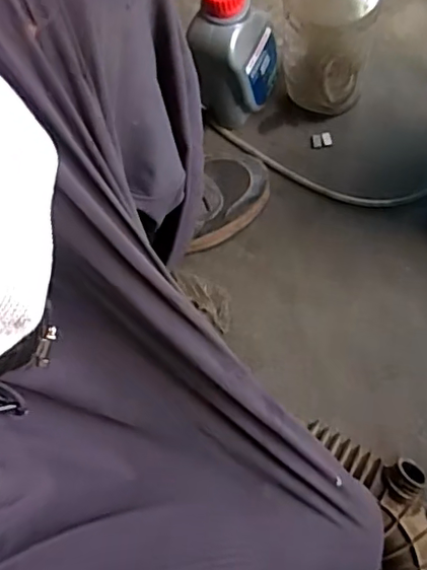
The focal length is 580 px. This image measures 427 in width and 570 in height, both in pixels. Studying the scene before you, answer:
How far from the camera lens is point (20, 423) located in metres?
0.435

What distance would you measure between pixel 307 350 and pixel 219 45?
371mm

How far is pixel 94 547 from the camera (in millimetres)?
416

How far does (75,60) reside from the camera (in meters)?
0.280

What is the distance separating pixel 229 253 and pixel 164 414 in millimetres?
360

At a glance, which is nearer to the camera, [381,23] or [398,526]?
[398,526]

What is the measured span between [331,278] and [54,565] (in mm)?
476

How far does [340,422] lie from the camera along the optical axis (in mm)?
698

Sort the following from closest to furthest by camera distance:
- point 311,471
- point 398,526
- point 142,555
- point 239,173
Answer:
1. point 142,555
2. point 311,471
3. point 398,526
4. point 239,173

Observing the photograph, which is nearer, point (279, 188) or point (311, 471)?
point (311, 471)

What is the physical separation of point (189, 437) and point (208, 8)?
0.439 meters

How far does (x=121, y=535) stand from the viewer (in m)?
0.422

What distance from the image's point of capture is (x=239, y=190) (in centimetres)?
73.8

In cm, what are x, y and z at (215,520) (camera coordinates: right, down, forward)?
(0.3, 17.7, 43.5)

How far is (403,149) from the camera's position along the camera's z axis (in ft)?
2.511

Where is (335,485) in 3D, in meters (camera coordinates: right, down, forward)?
(0.104, 0.170, 0.481)

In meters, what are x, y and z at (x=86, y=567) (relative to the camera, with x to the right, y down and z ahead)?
(-0.085, 0.195, 0.409)

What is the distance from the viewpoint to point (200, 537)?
0.428 m

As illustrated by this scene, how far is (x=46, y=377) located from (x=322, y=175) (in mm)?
488

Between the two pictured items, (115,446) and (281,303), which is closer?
(115,446)

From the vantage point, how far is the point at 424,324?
71.3cm

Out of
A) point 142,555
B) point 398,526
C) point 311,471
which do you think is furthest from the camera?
point 398,526

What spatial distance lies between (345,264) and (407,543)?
13.50 inches
